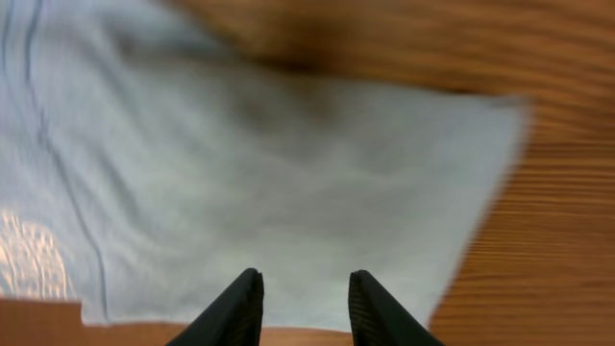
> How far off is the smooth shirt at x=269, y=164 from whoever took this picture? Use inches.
approximately 6.3 inches
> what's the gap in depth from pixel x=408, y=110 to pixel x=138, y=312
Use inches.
approximately 2.6 inches
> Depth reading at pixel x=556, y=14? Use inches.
approximately 5.0 inches
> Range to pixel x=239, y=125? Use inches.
approximately 5.9 inches
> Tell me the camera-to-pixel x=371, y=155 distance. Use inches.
approximately 6.2 inches
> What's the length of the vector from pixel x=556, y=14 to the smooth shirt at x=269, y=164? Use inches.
approximately 5.5 inches
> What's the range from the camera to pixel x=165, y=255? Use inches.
approximately 7.4 inches
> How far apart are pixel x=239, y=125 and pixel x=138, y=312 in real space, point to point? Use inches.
approximately 6.2 inches
